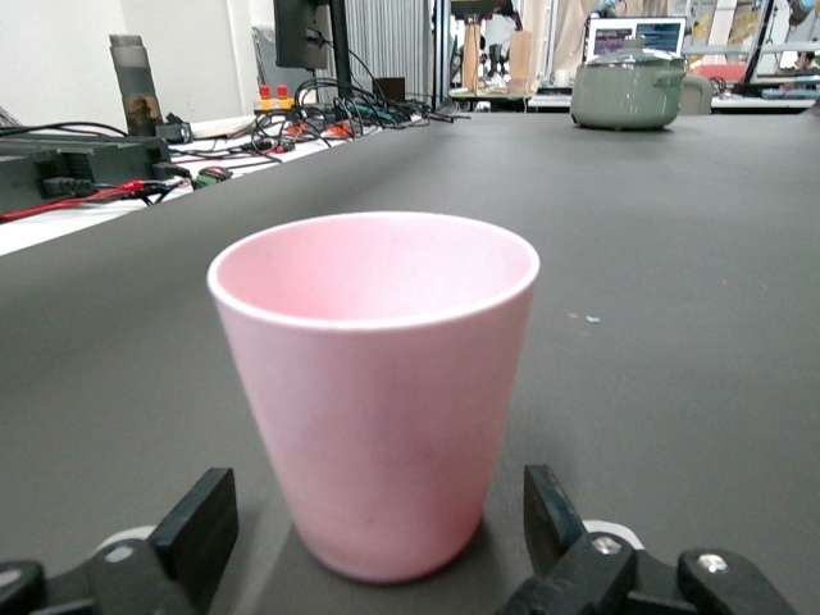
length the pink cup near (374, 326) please 9.9 cm
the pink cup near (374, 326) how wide 6.4 cm
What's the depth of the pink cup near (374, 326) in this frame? 8.4 cm
